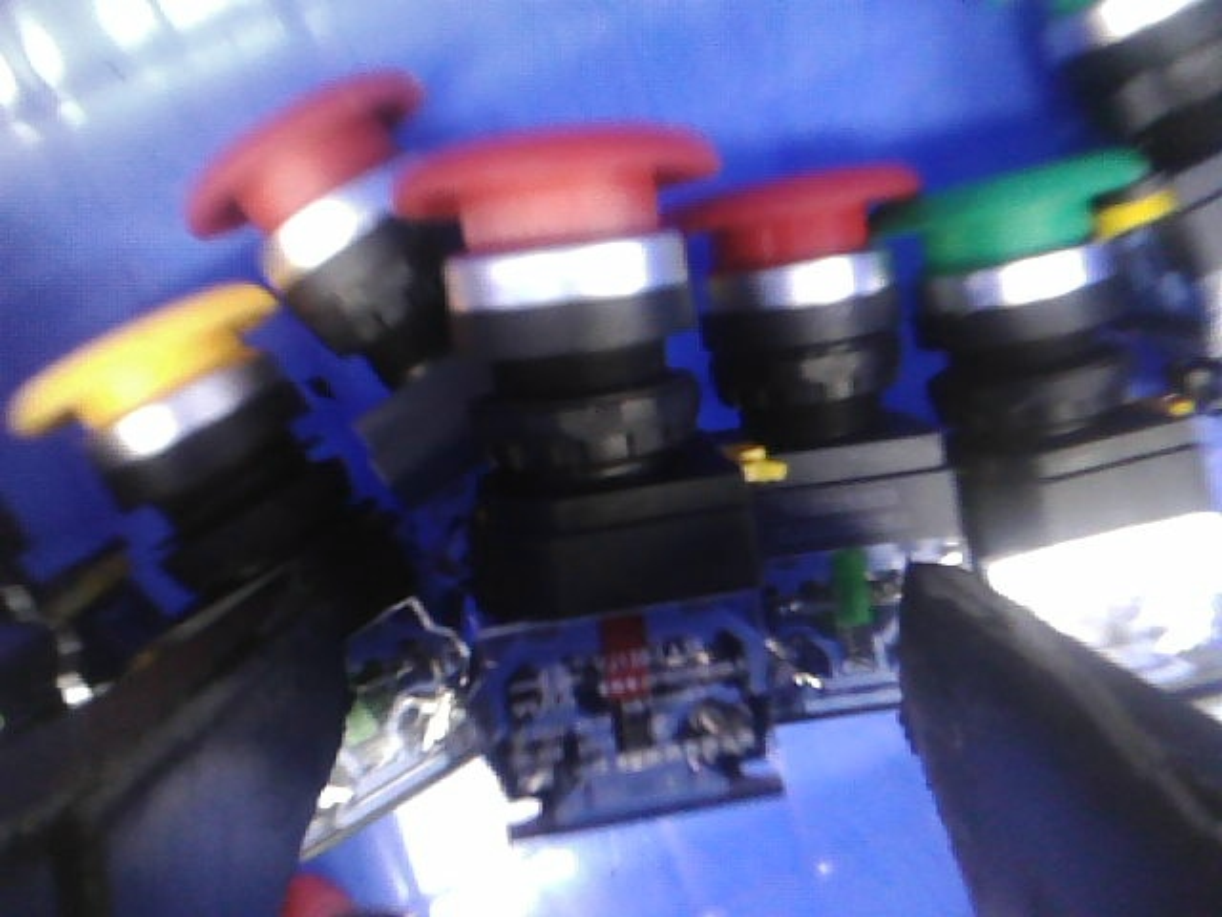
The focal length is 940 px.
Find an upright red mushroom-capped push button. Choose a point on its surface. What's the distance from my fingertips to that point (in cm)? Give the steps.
Where the fingertips would meet: pixel (609, 687), depth ≈ 11.6 cm
Upright red mushroom-capped push button: pixel (554, 201), depth ≈ 10.0 cm
Forward = object depth − fingertip depth = 10.0 − 11.6 = -1.6 cm
Right of the fingertips ≈ -0.6 cm
Down from the fingertips ≈ -5.6 cm
Straight-line distance = √(forward² + right² + down²) = √((-1.6)² + (-0.6)² + (-5.6)²) = 5.9 cm
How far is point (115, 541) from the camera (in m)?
0.144
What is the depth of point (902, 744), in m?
0.164
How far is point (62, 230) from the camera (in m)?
0.145
